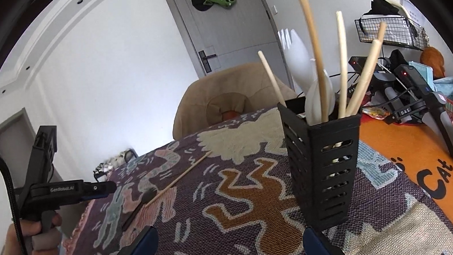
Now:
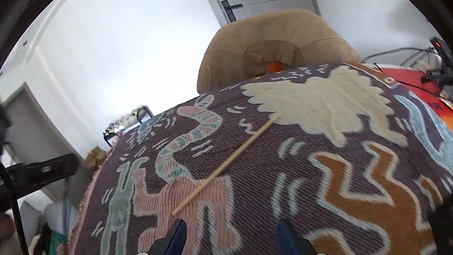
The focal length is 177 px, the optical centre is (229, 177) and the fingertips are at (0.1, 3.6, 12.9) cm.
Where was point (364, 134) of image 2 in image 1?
[258, 154]
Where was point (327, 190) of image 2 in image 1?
[221, 186]
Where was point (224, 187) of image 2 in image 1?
[172, 191]
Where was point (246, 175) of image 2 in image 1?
[184, 185]
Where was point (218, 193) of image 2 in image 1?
[169, 195]
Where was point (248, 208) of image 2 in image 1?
[181, 199]
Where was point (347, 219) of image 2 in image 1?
[229, 198]
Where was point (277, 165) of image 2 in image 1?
[201, 178]
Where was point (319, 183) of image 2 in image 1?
[218, 183]
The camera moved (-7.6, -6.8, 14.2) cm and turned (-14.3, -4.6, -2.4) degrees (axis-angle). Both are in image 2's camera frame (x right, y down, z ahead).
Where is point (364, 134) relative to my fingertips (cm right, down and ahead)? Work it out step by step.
Match in image 1: (258, 154)
Lens distortion: too large to triangulate
Depth: about 15.7 cm
Right of the camera: about 15.7 cm
Down from the camera: about -4.9 cm
Offset = (right, down, depth) - fingertips = (15.7, -4.9, 15.7) - (0.1, 3.6, 12.9) = (15.6, -8.5, 2.8) cm
If I closed now, would that point be between the fingertips? no
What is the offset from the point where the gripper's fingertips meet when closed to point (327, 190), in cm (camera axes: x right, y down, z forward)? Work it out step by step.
Match in image 1: (221, 186)
Lens distortion: too large to triangulate
Depth: about 13.9 cm
Right of the camera: about 8.6 cm
Down from the camera: about 1.2 cm
Offset = (right, down, depth) - fingertips = (8.6, 1.2, 13.9) - (0.1, 3.6, 12.9) = (8.5, -2.4, 1.0) cm
If I closed now, would that point be between the fingertips? no
